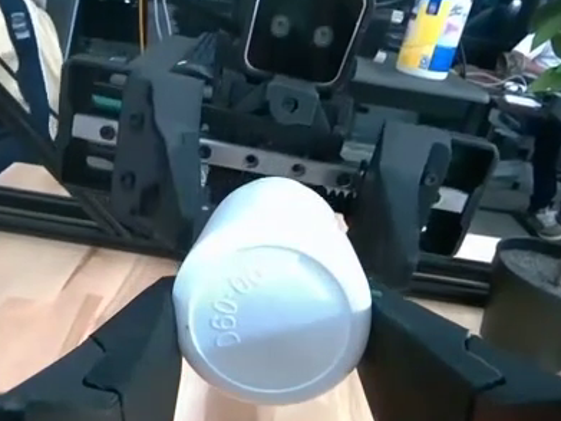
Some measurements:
If you measured from the camera, would the point at (307,151) or the point at (525,184) be closer? Tell me briefly.
Answer: The point at (307,151) is the nearer one.
How far are the point at (525,184) and the point at (13,375) from each other? Measure in centimetres. Tell me briefly.
Answer: Around 319 cm.
the depth at the point at (448,229)? Measure in centimetres. Tell me briefly.
Answer: The depth is 22 cm.
Judging by depth only, is the point at (13,375) nearer to the viewer than the point at (27,302)?
Answer: Yes
Are the camera and the point at (551,197) separated by more than 350 cm?
Answer: No
